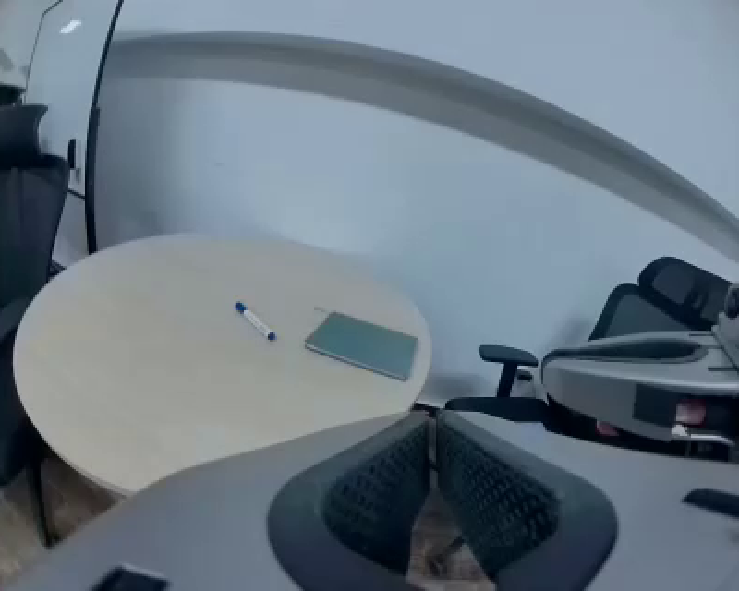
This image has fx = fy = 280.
> Of point column 244, row 207 and point column 536, row 133, is the latter farther from the camera? Return a boolean.
false
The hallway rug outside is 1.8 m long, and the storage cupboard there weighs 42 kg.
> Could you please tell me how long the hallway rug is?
The hallway rug is 1.8 m long.
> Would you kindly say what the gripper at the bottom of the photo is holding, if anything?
Nothing at all
> Give me the range from the camera to point column 237, row 213. Roughly is fine. Reply in plain English.
Seen from the camera, point column 237, row 213 lies at a depth of 1.3 m.
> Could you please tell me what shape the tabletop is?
The tabletop is round.
> Find the distance between point column 350, row 276 and the camera. Roughly is fine. Reply in plain English.
Along the camera's viewing axis, point column 350, row 276 is 1.1 m out.
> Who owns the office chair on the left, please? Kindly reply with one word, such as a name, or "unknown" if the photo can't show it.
Unknown
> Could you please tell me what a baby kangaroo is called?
A joey
> Camera distance of the pen at column 254, row 322? Roughly is fine. Reply in plain English.
The pen at column 254, row 322 sits 0.7 m from the camera.
